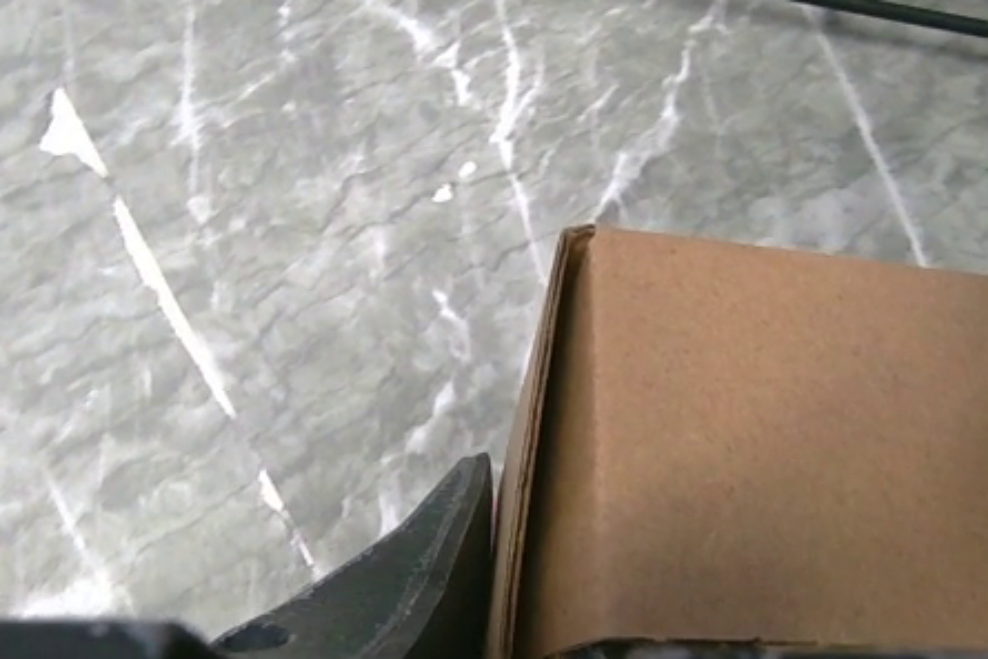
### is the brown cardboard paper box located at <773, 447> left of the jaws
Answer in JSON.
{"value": false}

